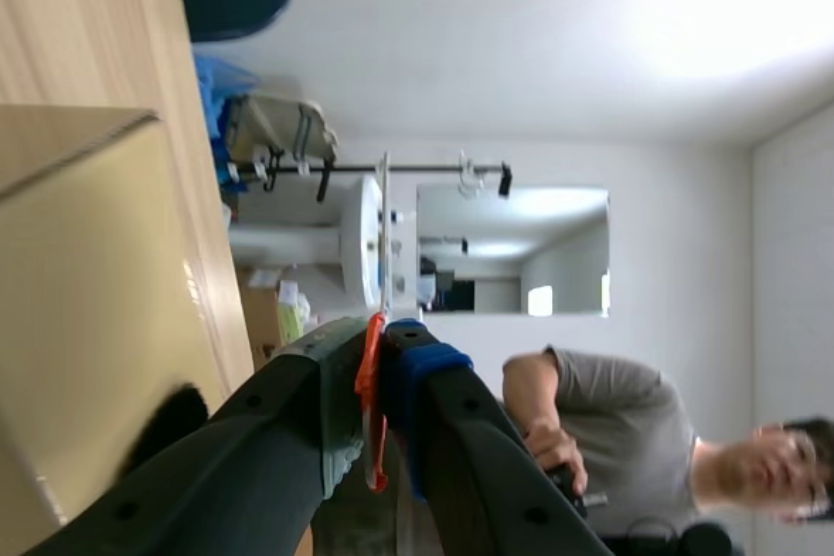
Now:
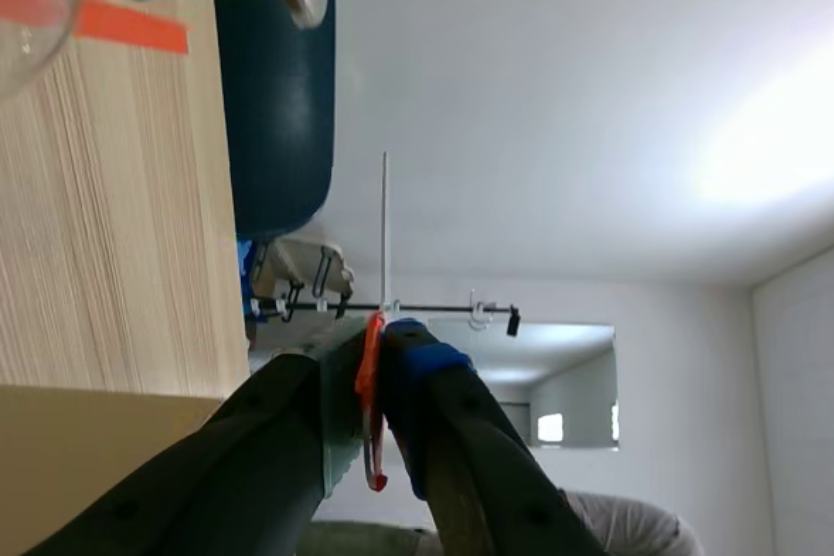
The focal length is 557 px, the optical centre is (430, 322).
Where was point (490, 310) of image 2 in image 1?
[481, 171]
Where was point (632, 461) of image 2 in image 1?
[621, 327]
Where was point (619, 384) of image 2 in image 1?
[611, 252]
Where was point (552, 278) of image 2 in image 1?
[546, 139]
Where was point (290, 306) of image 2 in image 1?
[272, 171]
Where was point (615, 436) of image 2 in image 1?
[605, 305]
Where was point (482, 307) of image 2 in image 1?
[472, 167]
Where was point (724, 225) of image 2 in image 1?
[731, 74]
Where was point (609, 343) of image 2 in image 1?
[603, 209]
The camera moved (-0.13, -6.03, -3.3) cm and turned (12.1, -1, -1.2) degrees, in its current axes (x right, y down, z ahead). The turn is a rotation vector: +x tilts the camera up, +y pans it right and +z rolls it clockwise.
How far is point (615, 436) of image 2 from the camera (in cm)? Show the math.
Same point in image 1: (605, 305)
Lens distortion: small
Without the rotation = (605, 305) rotated by (-12.1, 1, 1.2) degrees = (618, 428)
Parallax in y = 428 - 436 = -8 px, too small to triangulate
Depth by eye ≈ 239.2 cm
